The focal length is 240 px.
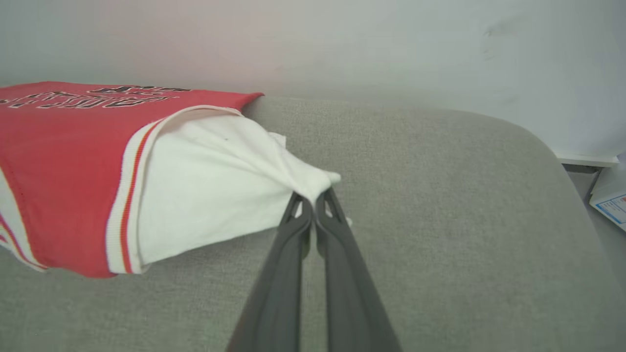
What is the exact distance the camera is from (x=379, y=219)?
20.5cm

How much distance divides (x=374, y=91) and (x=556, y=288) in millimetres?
388

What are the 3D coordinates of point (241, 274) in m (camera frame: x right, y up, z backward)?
(-0.052, -0.075, -0.177)

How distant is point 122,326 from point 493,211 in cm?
31.2

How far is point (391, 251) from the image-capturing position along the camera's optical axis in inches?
7.54

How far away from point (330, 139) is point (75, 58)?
1.719 feet

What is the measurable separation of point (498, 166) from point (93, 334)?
1.239 ft

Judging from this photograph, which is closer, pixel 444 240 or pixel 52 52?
pixel 444 240

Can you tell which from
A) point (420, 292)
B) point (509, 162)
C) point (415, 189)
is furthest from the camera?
point (509, 162)

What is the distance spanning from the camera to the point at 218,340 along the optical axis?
156mm

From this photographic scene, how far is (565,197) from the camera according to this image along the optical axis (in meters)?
0.238

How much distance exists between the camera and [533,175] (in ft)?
0.817

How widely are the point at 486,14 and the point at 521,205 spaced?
30.1 centimetres

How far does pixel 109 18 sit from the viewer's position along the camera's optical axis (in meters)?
0.362

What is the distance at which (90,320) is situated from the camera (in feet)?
0.513

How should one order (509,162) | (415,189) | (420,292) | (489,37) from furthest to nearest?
(489,37)
(509,162)
(415,189)
(420,292)

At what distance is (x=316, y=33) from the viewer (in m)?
0.379

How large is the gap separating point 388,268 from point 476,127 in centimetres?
21.1

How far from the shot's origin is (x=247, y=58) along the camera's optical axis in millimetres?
419

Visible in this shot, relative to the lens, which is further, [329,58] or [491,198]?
[329,58]

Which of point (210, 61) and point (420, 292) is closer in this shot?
point (420, 292)

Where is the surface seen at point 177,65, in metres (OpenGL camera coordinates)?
(-0.248, 0.200, -0.435)

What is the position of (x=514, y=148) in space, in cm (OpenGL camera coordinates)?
(23.4, 2.8, -26.7)
